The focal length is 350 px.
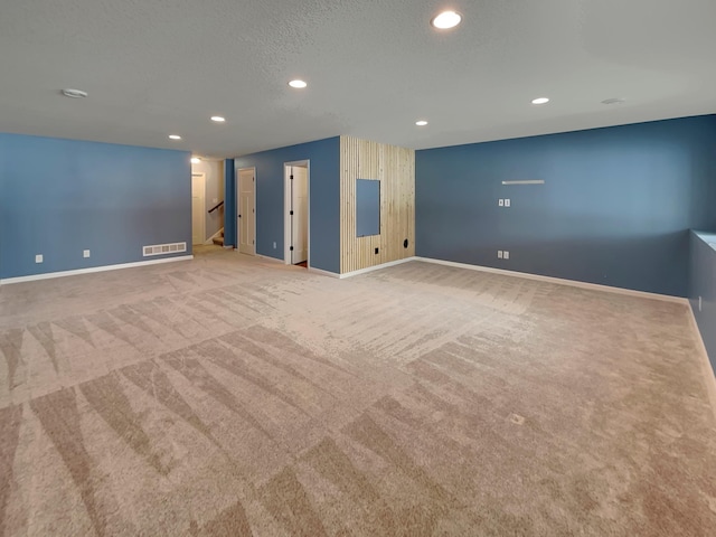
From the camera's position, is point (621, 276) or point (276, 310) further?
point (621, 276)

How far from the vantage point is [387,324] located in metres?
3.69

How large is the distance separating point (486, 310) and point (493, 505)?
2.94 m

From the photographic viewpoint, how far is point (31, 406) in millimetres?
2146

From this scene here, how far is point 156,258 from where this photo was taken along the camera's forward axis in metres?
7.18

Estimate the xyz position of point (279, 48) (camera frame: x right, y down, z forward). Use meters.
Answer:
(-0.57, -1.59, 2.50)

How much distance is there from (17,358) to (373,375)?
2.88 metres

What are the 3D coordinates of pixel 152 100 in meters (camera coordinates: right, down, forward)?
(-2.22, -1.82, 3.73)

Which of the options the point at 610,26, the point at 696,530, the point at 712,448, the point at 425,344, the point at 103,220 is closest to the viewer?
the point at 696,530

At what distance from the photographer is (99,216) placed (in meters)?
6.33

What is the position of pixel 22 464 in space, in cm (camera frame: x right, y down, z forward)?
(-162, 95, 167)

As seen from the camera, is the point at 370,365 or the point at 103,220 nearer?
the point at 370,365

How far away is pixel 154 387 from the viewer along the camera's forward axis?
2377 millimetres

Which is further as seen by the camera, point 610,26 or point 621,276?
point 621,276

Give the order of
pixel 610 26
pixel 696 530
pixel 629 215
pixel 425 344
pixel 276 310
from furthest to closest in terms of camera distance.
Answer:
pixel 629 215, pixel 276 310, pixel 425 344, pixel 610 26, pixel 696 530

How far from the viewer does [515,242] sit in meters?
6.14

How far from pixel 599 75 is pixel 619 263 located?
314 cm

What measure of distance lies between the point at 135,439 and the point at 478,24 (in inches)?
125

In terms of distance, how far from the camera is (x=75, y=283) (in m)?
5.39

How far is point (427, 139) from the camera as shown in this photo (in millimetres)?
6059

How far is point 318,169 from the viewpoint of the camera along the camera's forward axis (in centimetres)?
620

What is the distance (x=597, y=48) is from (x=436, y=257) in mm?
5003

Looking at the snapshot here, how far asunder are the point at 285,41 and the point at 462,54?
4.28 feet
